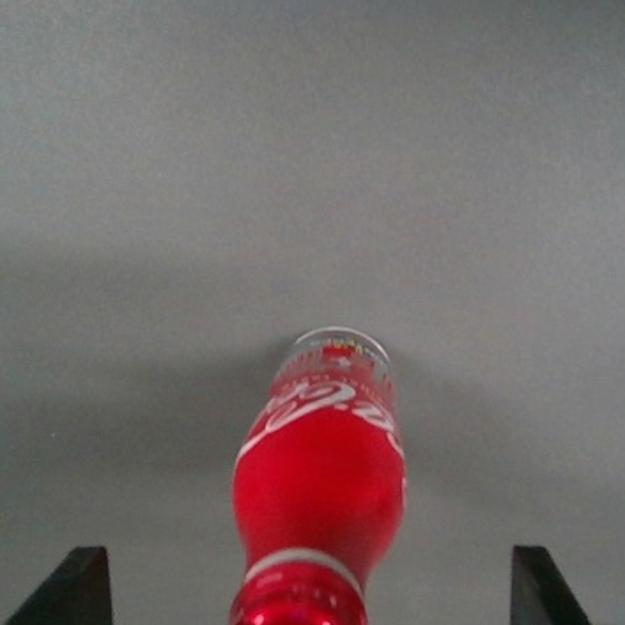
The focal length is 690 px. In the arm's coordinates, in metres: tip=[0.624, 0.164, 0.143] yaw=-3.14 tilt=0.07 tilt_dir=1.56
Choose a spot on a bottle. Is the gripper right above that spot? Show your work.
Bottle: pixel (317, 493)
Spot straight below the gripper: (303, 558)
Offset right in the picture ≈ 0.003 m
Offset up in the picture ≈ 0.009 m
Picture right, in the arm's axes = (cos(yaw), sin(yaw)) = (cos(-3.14), sin(-3.14)) = (-1.000, -0.002)
Picture up, in the arm's axes = (-sin(yaw), cos(yaw)) = (0.002, -1.000)
Move = offset right · picture right + offset up · picture up = 0.003 · (-1.000, -0.002) + 0.009 · (0.002, -1.000) = (-0.003, -0.009) m
Goal = tip + move = (0.624, 0.164) + (-0.003, -0.009) = (0.621, 0.155) m
Distance to move = √((-0.003)² + (-0.009)²) = 0.009 m
Lined up (within 0.02 m)? 0.009 < 0.02, so yes
